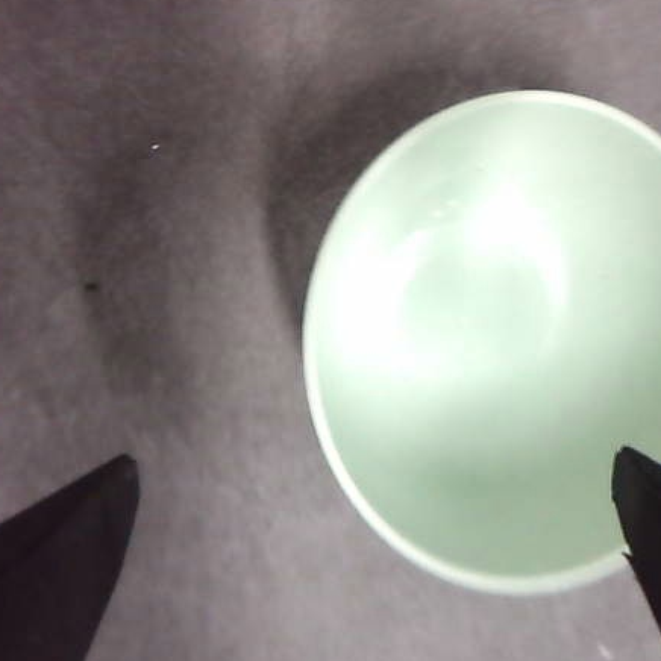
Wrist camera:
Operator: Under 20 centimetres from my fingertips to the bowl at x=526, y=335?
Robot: Yes.
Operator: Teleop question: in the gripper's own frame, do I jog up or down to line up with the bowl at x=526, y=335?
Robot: Down.
